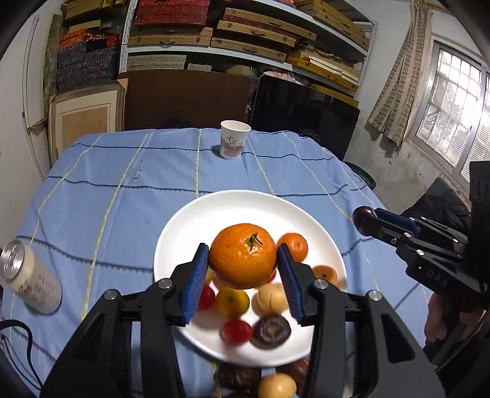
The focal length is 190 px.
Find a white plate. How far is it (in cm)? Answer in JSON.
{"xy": [208, 214], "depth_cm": 27.5}
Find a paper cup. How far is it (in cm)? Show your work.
Pixel: (233, 132)
Opposite edges: (220, 139), (245, 140)
Size in pixels = √((245 - 220)² + (140 - 139)²) = 25 px
True size ≈ 5.8 cm
Distance = focal length × true size / size in pixels = 190 × 5.8 / 25 = 44.1 cm
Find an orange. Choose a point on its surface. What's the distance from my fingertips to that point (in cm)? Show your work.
Where the fingertips would meet: at (242, 251), depth ≈ 13.1 cm
Orange: at (242, 252), depth ≈ 10.4 cm
Forward = object depth - fingertip depth = 10.4 - 13.1 = -2.7 cm
Right of the fingertips ≈ 0.0 cm
Down from the fingertips ≈ -0.6 cm
Total distance = √(forward² + right² + down²) = √((-2.7)² + 0.0² + (-0.6)²) = 2.8 cm
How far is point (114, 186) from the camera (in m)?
0.301
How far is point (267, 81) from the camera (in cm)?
103.5
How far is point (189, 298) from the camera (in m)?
0.071
